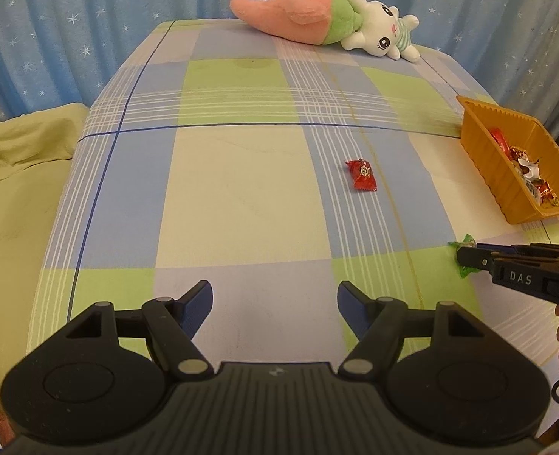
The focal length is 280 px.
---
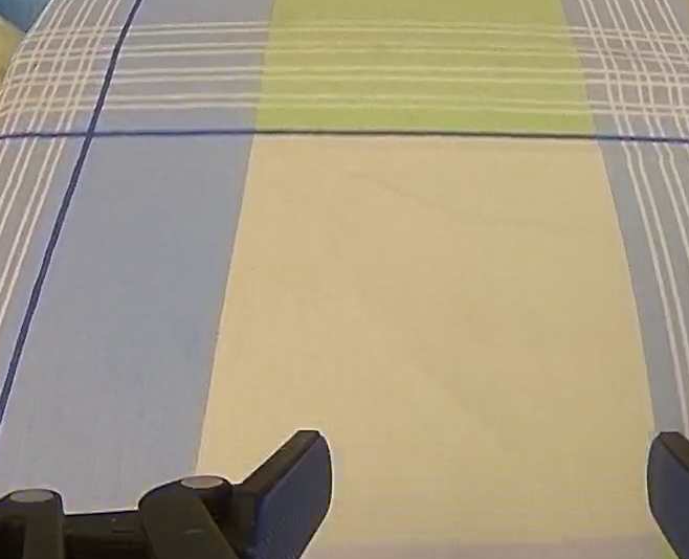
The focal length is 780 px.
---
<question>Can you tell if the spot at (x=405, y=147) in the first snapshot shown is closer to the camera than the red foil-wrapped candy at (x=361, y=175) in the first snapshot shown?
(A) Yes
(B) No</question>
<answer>B</answer>
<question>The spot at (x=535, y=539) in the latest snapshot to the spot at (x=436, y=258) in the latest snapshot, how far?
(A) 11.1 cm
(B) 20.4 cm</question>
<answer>A</answer>
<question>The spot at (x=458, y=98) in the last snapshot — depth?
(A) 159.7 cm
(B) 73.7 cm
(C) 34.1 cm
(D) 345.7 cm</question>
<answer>C</answer>
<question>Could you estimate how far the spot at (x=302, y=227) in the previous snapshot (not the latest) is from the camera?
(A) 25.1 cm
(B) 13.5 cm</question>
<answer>A</answer>
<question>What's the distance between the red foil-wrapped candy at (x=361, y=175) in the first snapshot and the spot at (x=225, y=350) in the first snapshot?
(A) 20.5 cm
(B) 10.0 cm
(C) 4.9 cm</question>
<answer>A</answer>
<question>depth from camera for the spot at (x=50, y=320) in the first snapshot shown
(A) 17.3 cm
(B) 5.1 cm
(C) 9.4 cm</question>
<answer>A</answer>
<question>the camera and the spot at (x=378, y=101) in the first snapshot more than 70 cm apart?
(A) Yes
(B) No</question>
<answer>B</answer>
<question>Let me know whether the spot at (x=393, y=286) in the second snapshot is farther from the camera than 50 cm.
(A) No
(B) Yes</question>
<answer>A</answer>
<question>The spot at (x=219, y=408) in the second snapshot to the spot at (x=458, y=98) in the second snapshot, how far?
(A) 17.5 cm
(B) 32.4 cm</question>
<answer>A</answer>
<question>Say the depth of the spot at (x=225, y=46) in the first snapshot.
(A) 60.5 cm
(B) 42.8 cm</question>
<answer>B</answer>
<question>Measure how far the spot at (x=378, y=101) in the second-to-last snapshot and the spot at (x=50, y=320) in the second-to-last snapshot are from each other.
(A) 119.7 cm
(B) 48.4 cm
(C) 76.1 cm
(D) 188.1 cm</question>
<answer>B</answer>
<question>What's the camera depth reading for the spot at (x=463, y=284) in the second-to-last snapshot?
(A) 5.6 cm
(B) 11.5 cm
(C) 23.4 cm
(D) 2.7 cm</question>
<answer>C</answer>
